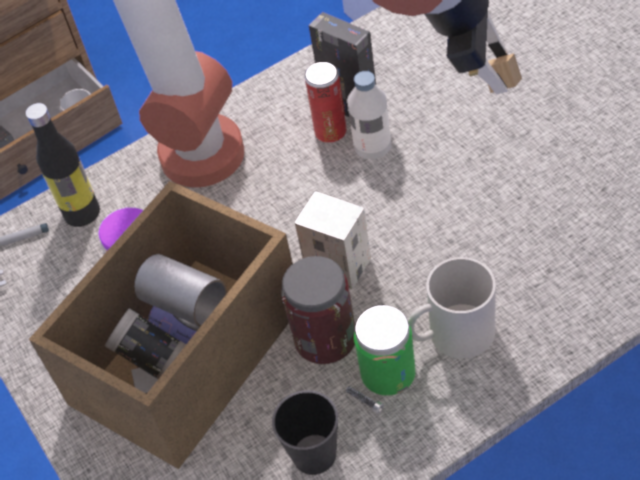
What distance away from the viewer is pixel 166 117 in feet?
5.599

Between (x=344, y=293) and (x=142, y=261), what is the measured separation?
30.0 cm

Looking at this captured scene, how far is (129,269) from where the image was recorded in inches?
62.05

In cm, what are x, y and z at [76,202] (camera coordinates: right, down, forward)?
(-37.4, -5.8, 174.9)

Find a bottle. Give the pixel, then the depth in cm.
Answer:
[369,118], 173.4 cm

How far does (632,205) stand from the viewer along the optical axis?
5.544 ft

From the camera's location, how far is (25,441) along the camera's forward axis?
102.44 inches

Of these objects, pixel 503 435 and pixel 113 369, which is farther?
pixel 113 369

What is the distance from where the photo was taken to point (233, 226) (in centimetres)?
156.2

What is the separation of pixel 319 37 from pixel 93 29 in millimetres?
1859

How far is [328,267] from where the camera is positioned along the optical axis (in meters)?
1.507

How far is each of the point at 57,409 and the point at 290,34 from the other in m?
1.956

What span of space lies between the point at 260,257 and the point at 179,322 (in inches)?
6.35

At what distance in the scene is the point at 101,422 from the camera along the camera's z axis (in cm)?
156.0

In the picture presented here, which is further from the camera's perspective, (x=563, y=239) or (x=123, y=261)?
(x=563, y=239)

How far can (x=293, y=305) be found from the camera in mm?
1488

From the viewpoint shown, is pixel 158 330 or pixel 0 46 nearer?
pixel 158 330

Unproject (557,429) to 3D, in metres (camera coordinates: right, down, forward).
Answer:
(0.513, 0.410, 2.462)
